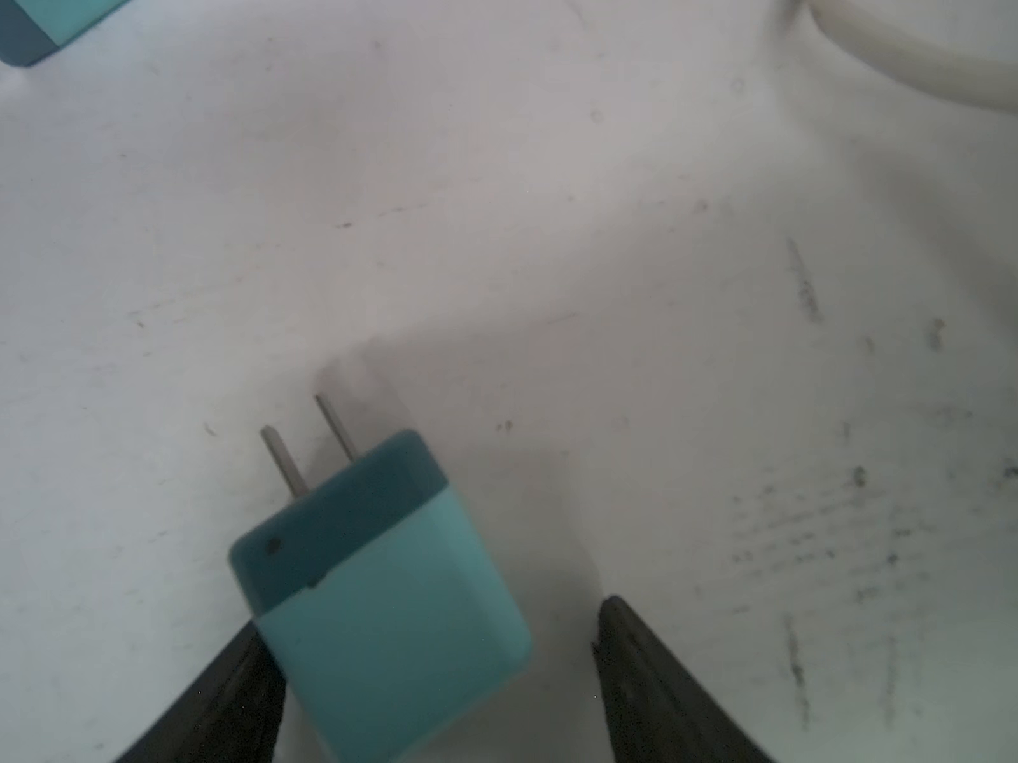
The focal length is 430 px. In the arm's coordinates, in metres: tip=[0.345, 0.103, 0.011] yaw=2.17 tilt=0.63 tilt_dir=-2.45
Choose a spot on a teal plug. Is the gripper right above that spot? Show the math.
Teal plug: pixel (386, 615)
Going straight down, the gripper lands at: (441, 619)
Error right in the image ~ -0.009 m
Error up in the image ~ 0.008 m
Image right, in the arm's axes = (cos(yaw), sin(yaw)) = (cos(2.17), sin(2.17)) = (-0.564, 0.826)
Image up, in the arm's axes = (-sin(yaw), cos(yaw)) = (-0.826, -0.564)
Move = error right * image right + error up * image up = -0.009 * (-0.564, 0.826) + 0.008 * (-0.826, -0.564) = (-0.002, -0.012) m
New position = tip + move = (0.345, 0.103) + (-0.002, -0.012) = (0.343, 0.091) m
Distance to move = sqrt((-0.002)**2 + (-0.012)**2) = 0.012 m
Lined up (within 0.02 m)? 0.012 < 0.02, so yes
